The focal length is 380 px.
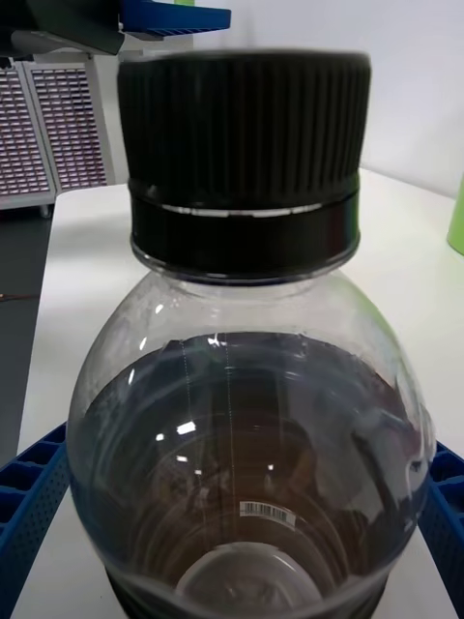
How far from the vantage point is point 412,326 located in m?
0.309

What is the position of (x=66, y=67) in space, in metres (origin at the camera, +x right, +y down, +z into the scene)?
(-1.105, -1.675, 2.563)

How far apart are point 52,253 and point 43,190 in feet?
9.438

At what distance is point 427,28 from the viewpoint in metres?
0.588

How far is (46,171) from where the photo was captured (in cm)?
285.1

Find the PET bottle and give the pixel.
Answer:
[247, 387]

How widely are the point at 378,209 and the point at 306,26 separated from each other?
1.999 feet

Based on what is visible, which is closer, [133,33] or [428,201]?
[133,33]

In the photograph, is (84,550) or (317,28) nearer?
(84,550)

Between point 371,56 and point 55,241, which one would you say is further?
point 371,56

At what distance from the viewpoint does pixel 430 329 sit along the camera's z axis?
0.999 ft

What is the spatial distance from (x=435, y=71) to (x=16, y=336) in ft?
5.918

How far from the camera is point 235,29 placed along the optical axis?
4.097 feet

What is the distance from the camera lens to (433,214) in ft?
1.762

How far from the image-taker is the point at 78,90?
2.655 meters

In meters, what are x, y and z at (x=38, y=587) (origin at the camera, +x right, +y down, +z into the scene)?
(-0.080, 0.116, 0.158)

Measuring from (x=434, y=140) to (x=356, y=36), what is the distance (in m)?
0.302

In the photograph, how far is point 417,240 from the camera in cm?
46.1
